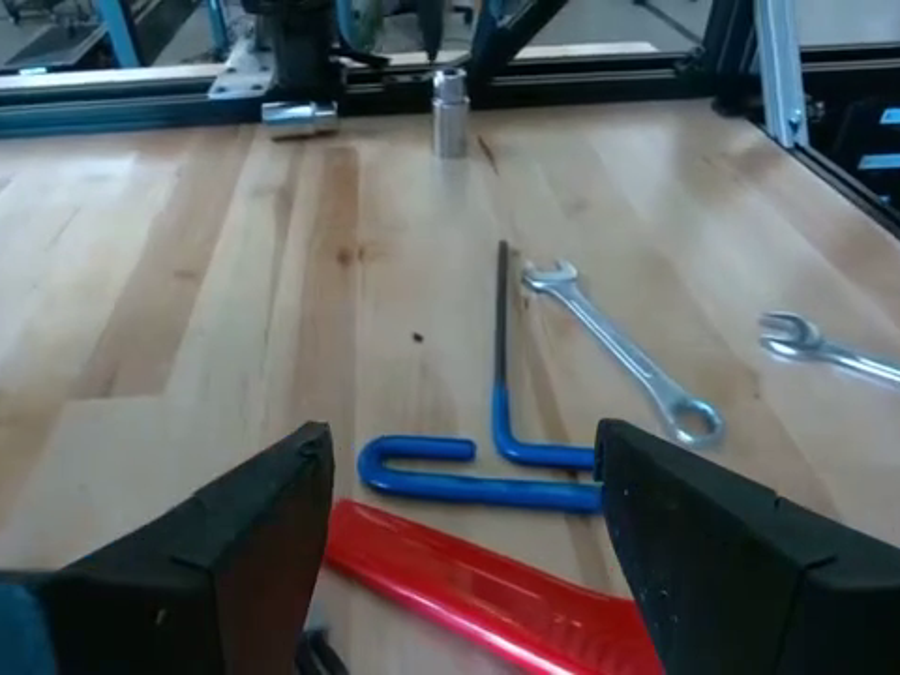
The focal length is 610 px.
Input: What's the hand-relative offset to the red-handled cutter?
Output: Right 1.2 inches; down 3.3 inches; forward 1.6 inches.
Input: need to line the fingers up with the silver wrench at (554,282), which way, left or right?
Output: Right.
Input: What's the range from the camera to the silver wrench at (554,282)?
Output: 12.7 inches.
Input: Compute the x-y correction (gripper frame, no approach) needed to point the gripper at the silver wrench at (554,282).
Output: Right 2.4 inches; down 1.0 inches.
